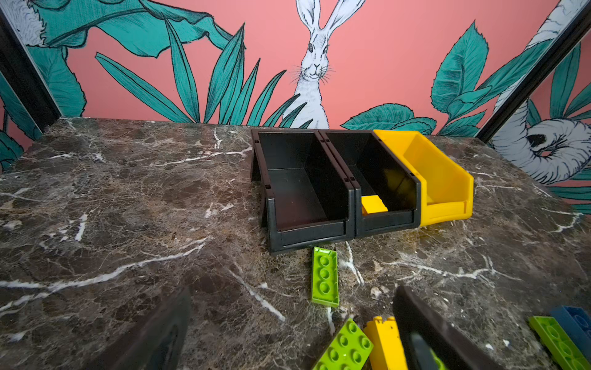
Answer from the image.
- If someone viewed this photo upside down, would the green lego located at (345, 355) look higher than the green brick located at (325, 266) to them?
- Yes
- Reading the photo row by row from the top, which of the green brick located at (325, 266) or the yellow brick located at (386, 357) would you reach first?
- The green brick
